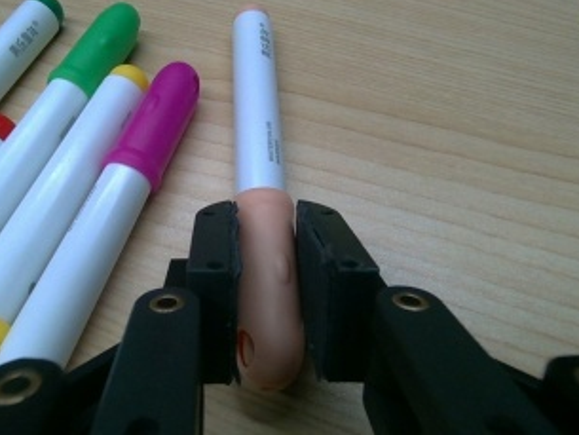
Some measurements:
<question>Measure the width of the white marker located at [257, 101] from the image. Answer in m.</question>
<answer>Approximately 0.013 meters.</answer>
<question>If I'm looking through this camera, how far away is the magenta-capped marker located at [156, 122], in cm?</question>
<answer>Approximately 12.8 centimeters.</answer>
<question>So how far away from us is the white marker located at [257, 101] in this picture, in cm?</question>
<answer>Approximately 12.0 centimeters.</answer>
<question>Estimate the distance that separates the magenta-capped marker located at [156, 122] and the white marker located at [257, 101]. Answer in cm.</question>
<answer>Approximately 3.2 centimeters.</answer>
